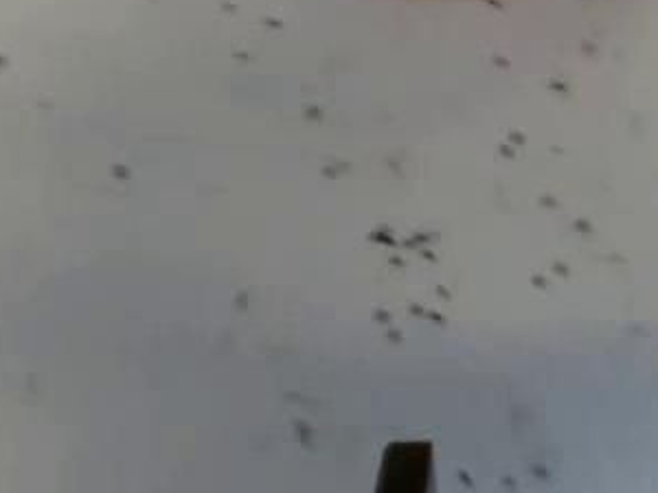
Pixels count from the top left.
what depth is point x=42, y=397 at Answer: 0.323 m
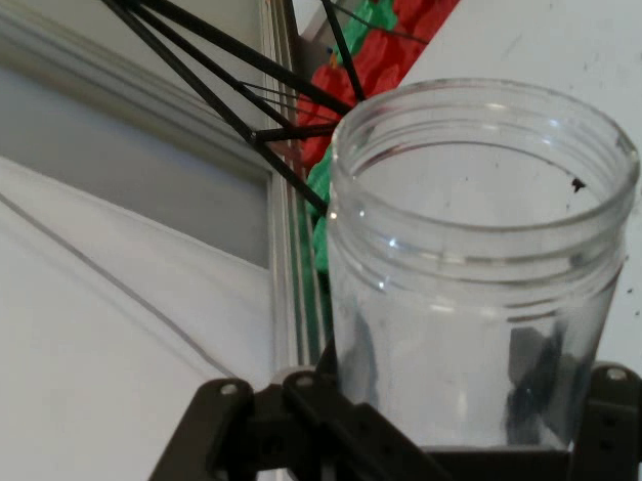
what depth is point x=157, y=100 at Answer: 1.050 m
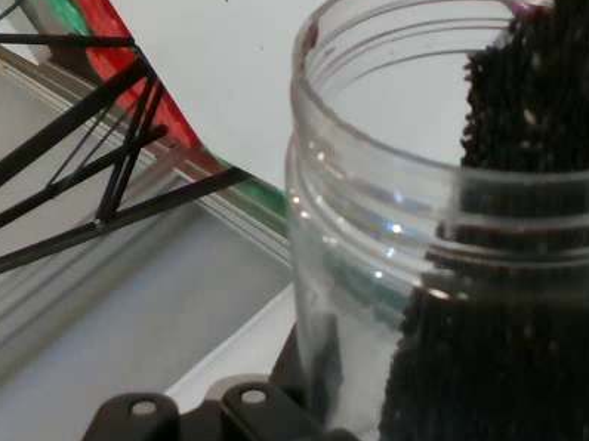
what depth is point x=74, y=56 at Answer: 1.595 m
